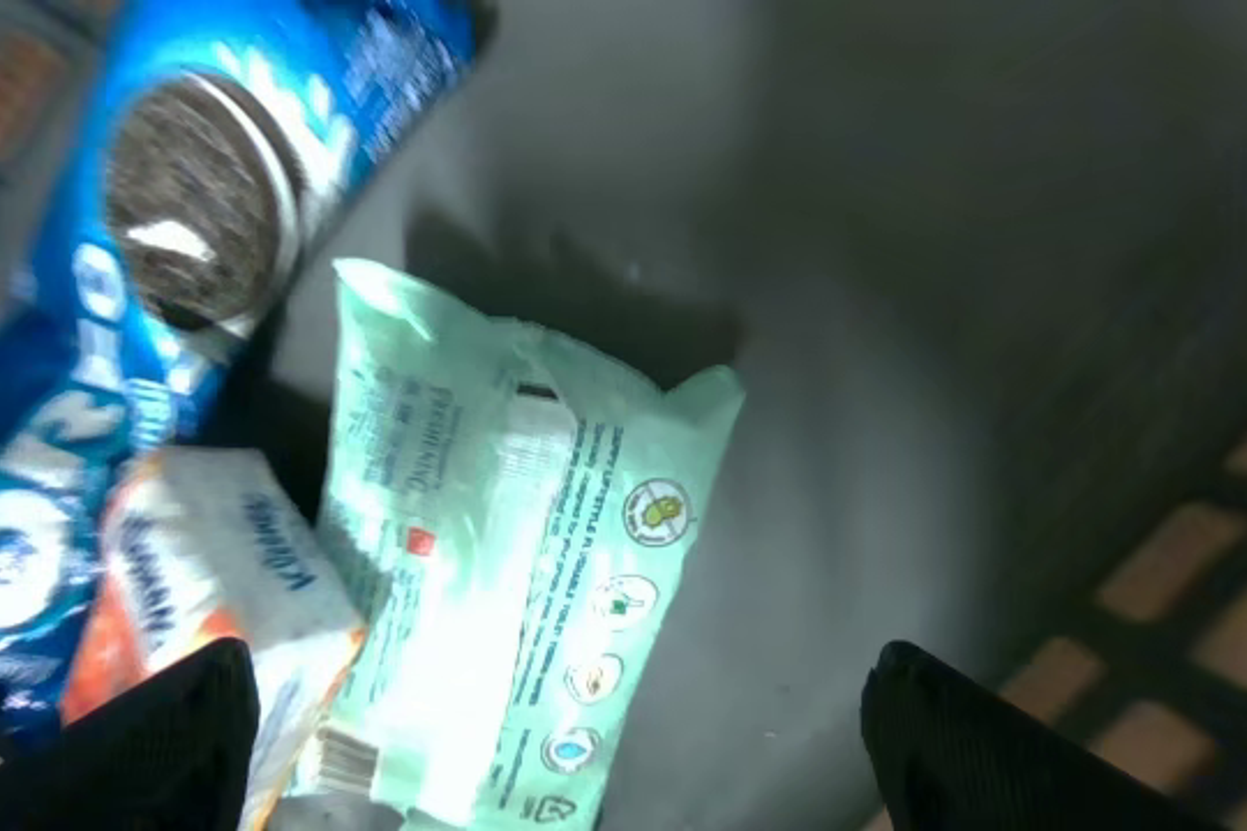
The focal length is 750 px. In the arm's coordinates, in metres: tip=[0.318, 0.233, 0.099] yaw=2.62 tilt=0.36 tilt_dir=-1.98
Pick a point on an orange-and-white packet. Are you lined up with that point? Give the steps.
Orange-and-white packet: pixel (190, 575)
Going straight down, the gripper lands at: (558, 577)
Error right in the image ≈ -0.062 m
Error up in the image ≈ 0.004 m
Image right, in the arm's axes = (cos(yaw), sin(yaw)) = (cos(2.62), sin(2.62)) = (-0.867, 0.498)
Image up, in the arm's axes = (-sin(yaw), cos(yaw)) = (-0.498, -0.867)
Move = error right * image right + error up * image up = -0.062 * (-0.867, 0.498) + 0.004 * (-0.498, -0.867) = (0.052, -0.034) m
New position = tip + move = (0.318, 0.233) + (0.052, -0.034) = (0.370, 0.199) m
Distance to move = sqrt(0.052^2 + (-0.034)^2) = 0.062 m
Lined up (within 0.02 m)? 0.062 >= 0.02, so no
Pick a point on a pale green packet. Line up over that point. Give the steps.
Pale green packet: pixel (502, 575)
Going straight down, the gripper lands at: (558, 577)
Error right in the image ≈ -0.010 m
Error up in the image ≈ 0.000 m
Image right, in the arm's axes = (cos(yaw), sin(yaw)) = (cos(2.62), sin(2.62)) = (-0.867, 0.498)
Image up, in the arm's axes = (-sin(yaw), cos(yaw)) = (-0.498, -0.867)
Move = error right * image right + error up * image up = -0.010 * (-0.867, 0.498) + 0.000 * (-0.498, -0.867) = (0.009, -0.005) m
New position = tip + move = (0.318, 0.233) + (0.009, -0.005) = (0.327, 0.228) m
Distance to move = sqrt(0.009^2 + (-0.005)^2) = 0.010 m
Lined up before the move (within 0.02 m)? 0.010 < 0.02, so yes
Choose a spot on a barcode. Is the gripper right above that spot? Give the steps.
Barcode: pixel (347, 762)
Going straight down, the gripper lands at: (558, 577)
Error right in the image ≈ -0.042 m
Error up in the image ≈ -0.041 m
Image right, in the arm's axes = (cos(yaw), sin(yaw)) = (cos(2.62), sin(2.62)) = (-0.867, 0.498)
Image up, in the arm's axes = (-sin(yaw), cos(yaw)) = (-0.498, -0.867)
Move = error right * image right + error up * image up = -0.042 * (-0.867, 0.498) + (-0.041) * (-0.498, -0.867) = (0.057, 0.015) m
New position = tip + move = (0.318, 0.233) + (0.057, 0.015) = (0.375, 0.248) m
Distance to move = sqrt(0.057^2 + 0.015^2) = 0.059 m
Lined up (within 0.02 m)? 0.059 >= 0.02, so no
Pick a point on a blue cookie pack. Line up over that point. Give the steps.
Blue cookie pack: pixel (114, 347)
Going straight down, the gripper lands at: (558, 577)
Error right in the image ≈ -0.091 m
Error up in the image ≈ 0.041 m
Image right, in the arm's axes = (cos(yaw), sin(yaw)) = (cos(2.62), sin(2.62)) = (-0.867, 0.498)
Image up, in the arm's axes = (-sin(yaw), cos(yaw)) = (-0.498, -0.867)
Move = error right * image right + error up * image up = -0.091 * (-0.867, 0.498) + 0.041 * (-0.498, -0.867) = (0.058, -0.081) m
New position = tip + move = (0.318, 0.233) + (0.058, -0.081) = (0.376, 0.152) m
Distance to move = sqrt(0.058^2 + (-0.081)^2) = 0.100 m
Lined up before the move (within 0.02 m)? 0.100 >= 0.02, so no
